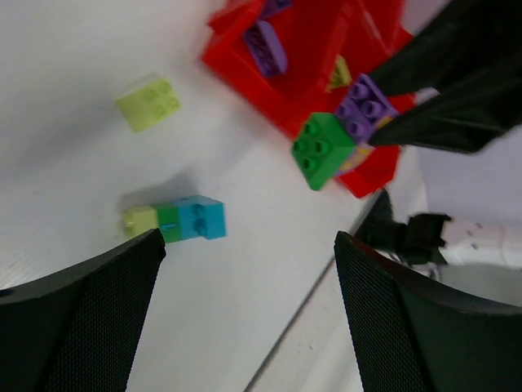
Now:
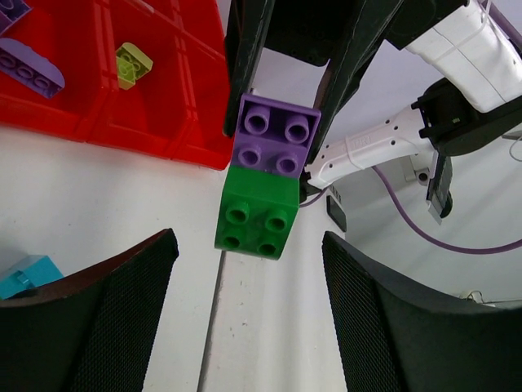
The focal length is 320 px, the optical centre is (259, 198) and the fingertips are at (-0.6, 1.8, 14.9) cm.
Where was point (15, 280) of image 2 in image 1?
[193, 211]
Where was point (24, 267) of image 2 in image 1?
[202, 203]
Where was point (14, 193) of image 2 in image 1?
[210, 142]
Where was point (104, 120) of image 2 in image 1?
[302, 114]
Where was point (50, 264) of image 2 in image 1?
[221, 211]
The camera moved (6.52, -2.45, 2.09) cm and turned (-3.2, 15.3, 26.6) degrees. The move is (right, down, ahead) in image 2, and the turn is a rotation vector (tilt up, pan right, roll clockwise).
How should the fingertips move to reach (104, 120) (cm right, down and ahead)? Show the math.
In image 1: (302, 114)
Lens distortion: small
With the camera's turn undone = (302, 114) rotated by (3.2, -15.3, -26.6) degrees = (171, 103)
Parallax in x = 171 − 104 = 67 px
Pixels from centre = 171 − 259 = -88 px
Depth = (focal length × move right − pixels from centre × move ahead) ÷ parallax = (320 × 6.52 − (-88) × 2.09) ÷ 67 = (2086.4 − (-183.92)) ÷ 67 = 2270.32 ÷ 67 = 33.9 cm
Right of the camera ≈ -16.6 cm
Down from the camera ≈ -8.3 cm
From the fingertips = (right, down, depth) − fingertips = (-16.6, -8.3, 33.9) − (-0.6, 1.8, 14.9) = (-16.0, -10.1, 19.0) cm
Would closing now pinch that exact spot? no
